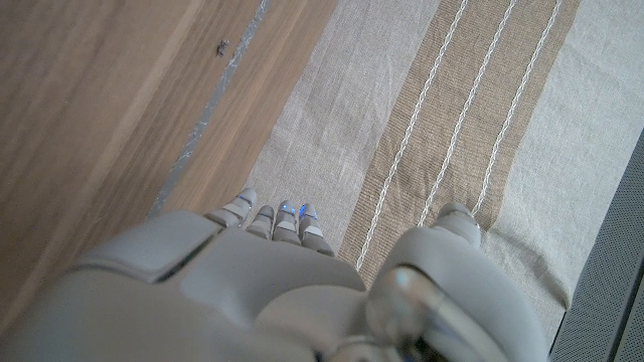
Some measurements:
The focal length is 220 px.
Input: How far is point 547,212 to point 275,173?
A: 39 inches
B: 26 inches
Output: B
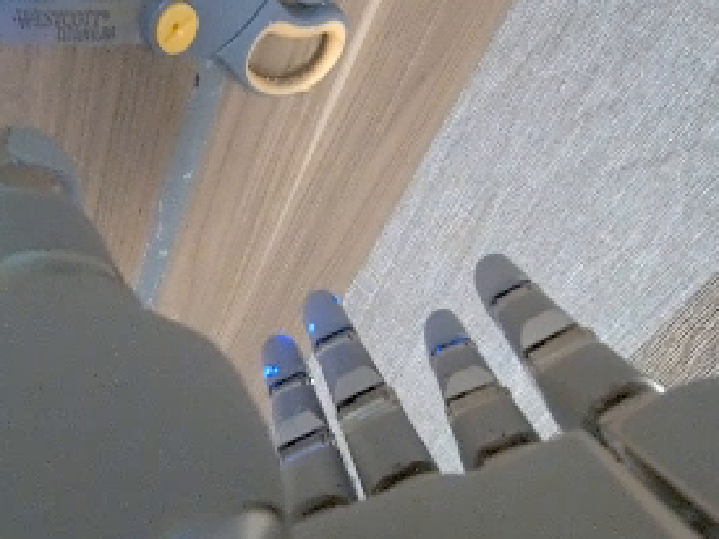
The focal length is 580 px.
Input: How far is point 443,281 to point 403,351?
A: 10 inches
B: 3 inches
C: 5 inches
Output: B
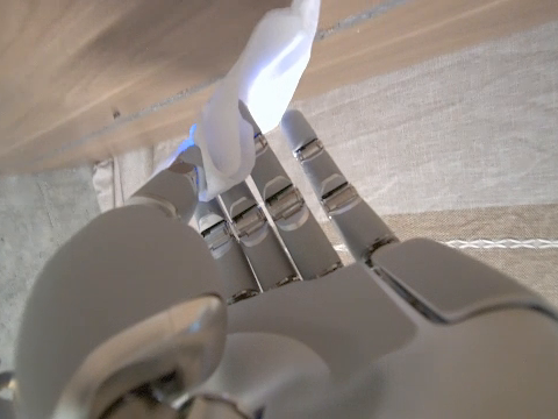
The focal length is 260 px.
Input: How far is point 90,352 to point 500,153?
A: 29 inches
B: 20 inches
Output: B
